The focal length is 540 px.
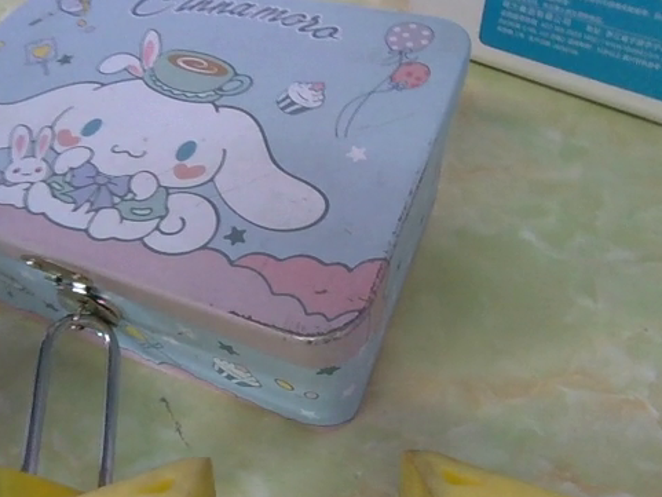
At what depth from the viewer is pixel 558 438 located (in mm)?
178

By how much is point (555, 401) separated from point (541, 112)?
0.149m

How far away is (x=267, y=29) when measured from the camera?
0.614ft

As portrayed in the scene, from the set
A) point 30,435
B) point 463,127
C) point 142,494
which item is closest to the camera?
point 142,494

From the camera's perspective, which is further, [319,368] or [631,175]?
[631,175]

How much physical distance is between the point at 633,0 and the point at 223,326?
0.211 metres

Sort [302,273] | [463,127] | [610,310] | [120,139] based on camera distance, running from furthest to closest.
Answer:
[463,127]
[610,310]
[120,139]
[302,273]

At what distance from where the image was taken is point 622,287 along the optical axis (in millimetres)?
212

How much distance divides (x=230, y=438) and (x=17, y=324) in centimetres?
10.4

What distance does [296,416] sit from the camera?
0.177 meters

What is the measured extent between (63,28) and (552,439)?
22.6cm

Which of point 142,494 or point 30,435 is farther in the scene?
point 30,435

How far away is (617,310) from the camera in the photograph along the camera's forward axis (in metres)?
0.206

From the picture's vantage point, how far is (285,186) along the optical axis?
0.145 meters

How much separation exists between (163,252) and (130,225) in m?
0.014

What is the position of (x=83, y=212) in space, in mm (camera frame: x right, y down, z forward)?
(-68, -10, 144)

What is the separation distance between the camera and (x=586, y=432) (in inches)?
7.05

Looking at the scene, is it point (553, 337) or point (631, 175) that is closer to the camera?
point (553, 337)

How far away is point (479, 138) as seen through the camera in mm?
262

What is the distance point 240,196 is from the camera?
144 mm

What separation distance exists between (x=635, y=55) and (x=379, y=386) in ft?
0.590

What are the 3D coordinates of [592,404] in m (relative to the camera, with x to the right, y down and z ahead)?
(0.089, 0.053, 0.185)

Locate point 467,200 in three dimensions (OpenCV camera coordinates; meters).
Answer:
(0.059, -0.021, 0.240)
